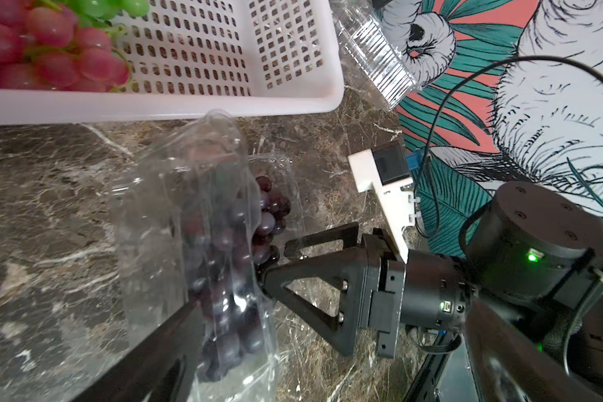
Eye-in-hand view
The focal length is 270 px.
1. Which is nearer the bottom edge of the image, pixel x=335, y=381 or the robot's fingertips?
pixel x=335, y=381
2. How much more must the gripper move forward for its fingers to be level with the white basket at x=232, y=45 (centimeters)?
approximately 27.5 centimeters
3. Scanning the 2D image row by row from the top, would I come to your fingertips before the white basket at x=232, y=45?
no
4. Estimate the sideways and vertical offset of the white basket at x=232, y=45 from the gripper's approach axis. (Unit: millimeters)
left 114 millimeters, up 61 millimeters
